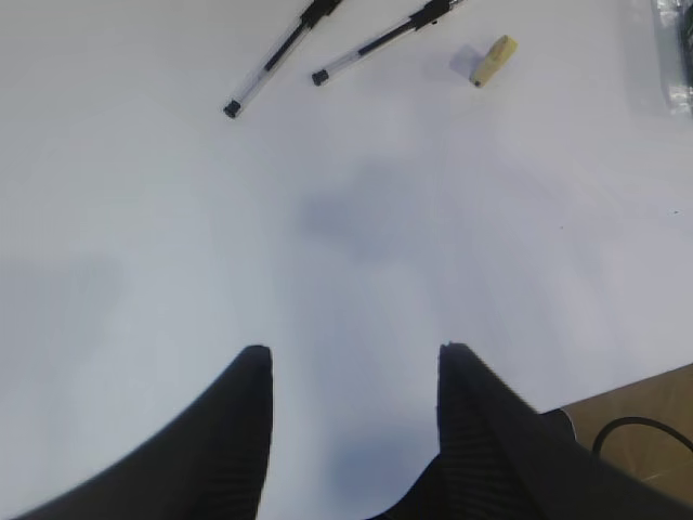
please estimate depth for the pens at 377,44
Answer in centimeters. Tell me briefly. Somewhere near 36.8 cm.
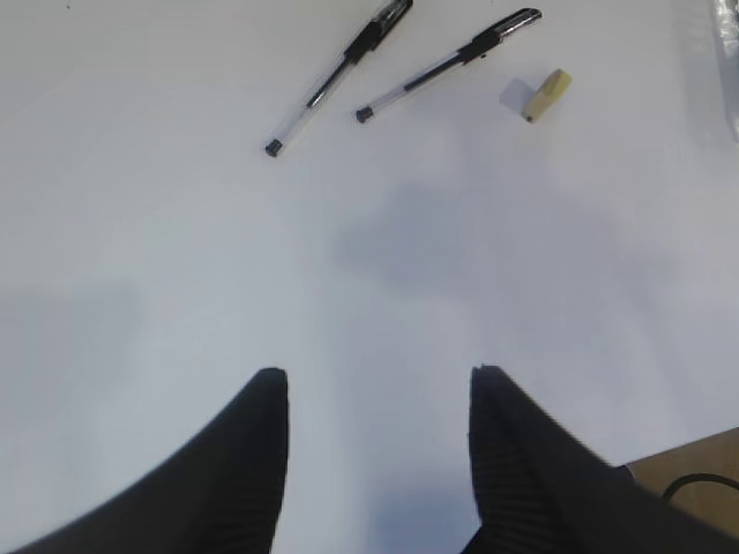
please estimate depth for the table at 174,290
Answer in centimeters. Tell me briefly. Somewhere near 32.8 cm.
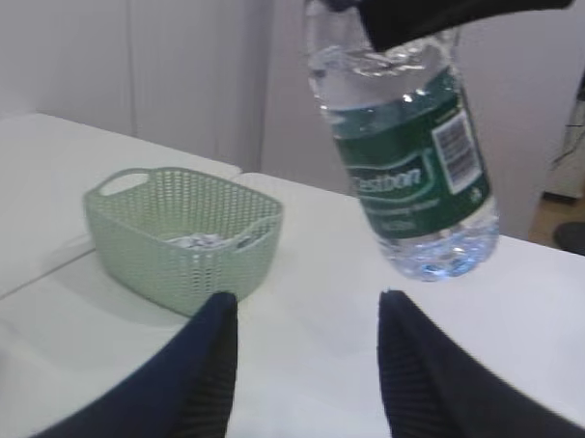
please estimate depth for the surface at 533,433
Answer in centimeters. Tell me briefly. Somewhere near 6.4 cm.
